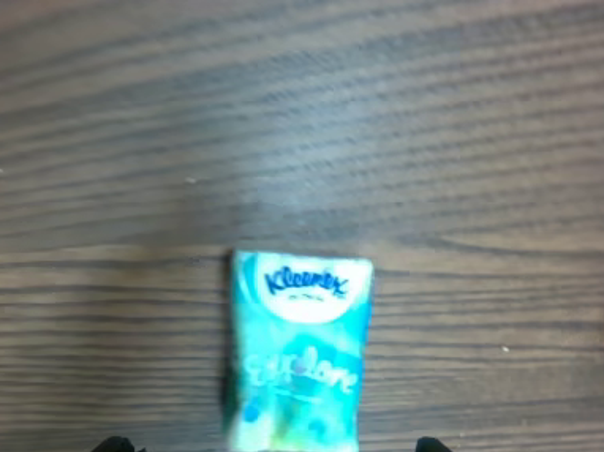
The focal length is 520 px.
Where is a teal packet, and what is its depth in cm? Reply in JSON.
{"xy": [298, 294], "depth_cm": 17.9}
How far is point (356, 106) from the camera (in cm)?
20.4
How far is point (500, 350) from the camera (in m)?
0.221
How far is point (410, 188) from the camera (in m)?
0.210
